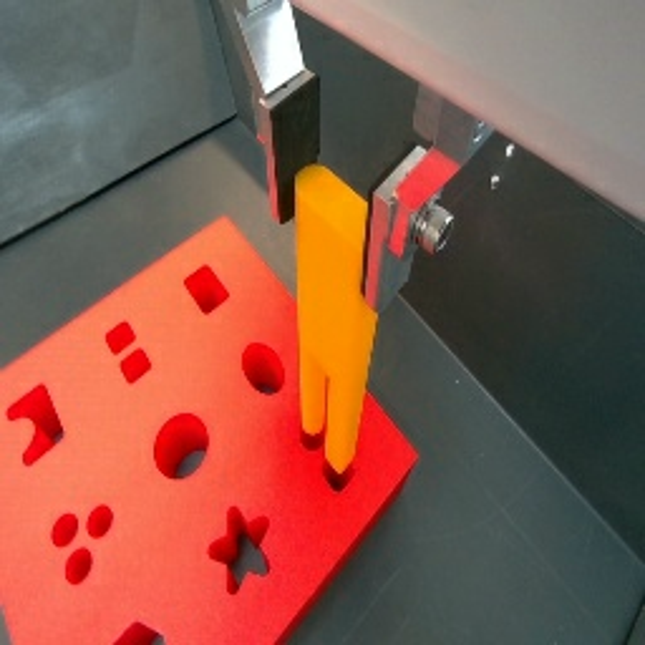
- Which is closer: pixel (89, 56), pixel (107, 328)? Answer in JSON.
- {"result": "pixel (107, 328)"}
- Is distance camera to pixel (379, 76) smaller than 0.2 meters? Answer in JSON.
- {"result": false}
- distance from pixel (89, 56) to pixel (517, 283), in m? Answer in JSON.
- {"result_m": 0.464}
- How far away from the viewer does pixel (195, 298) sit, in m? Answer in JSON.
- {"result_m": 0.337}
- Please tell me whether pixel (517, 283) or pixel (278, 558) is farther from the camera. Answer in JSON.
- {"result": "pixel (517, 283)"}
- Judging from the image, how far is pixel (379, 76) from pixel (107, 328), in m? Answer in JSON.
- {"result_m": 0.267}
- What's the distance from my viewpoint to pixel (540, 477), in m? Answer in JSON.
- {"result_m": 0.311}
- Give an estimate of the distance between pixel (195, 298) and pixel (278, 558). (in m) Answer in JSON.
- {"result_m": 0.178}
